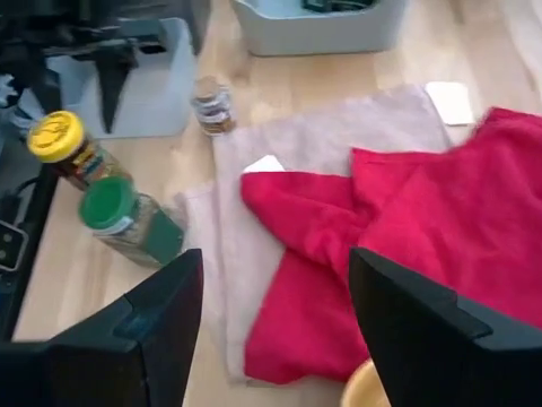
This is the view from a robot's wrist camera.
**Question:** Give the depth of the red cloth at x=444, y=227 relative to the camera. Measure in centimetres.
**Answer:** 31.3 cm, roughly.

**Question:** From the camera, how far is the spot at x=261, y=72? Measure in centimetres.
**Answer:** I'd say 45.1 cm.

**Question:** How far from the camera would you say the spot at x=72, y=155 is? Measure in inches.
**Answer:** Looks like 12.2 in.

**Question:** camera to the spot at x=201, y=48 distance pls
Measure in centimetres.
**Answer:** Somewhere near 49.0 cm.

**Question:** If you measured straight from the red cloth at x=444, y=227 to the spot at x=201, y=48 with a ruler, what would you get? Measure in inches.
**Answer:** About 14.7 in apart.

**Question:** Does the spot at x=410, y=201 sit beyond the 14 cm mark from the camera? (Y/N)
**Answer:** Y

